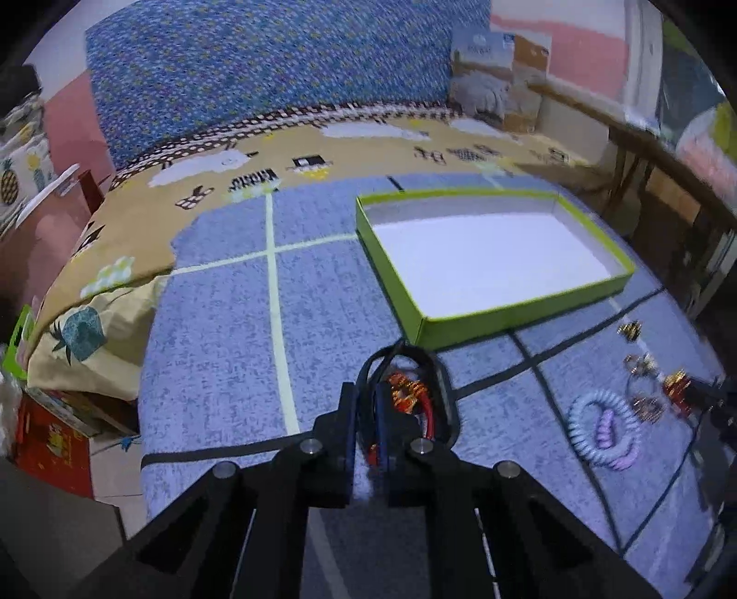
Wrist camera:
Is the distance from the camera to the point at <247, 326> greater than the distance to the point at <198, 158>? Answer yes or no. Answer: No
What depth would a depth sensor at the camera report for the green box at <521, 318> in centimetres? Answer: 17.7
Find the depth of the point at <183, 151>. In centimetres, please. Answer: 73.9
